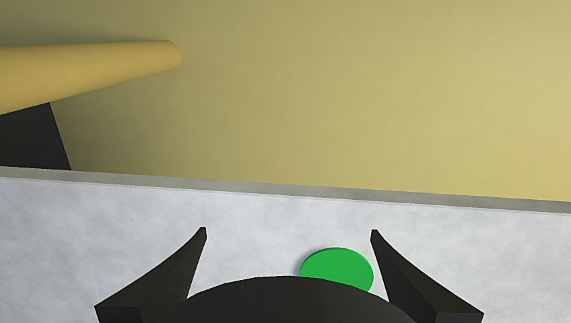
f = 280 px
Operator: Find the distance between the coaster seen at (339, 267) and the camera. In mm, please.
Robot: 344 mm
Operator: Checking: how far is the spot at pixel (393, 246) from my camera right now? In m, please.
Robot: 0.329 m
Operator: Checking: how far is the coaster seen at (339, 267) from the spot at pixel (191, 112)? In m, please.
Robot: 0.787 m
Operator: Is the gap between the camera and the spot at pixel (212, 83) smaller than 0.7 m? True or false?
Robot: false
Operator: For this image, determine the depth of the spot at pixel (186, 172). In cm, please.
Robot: 106.0 cm
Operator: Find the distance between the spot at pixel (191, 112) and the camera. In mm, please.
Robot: 959 mm
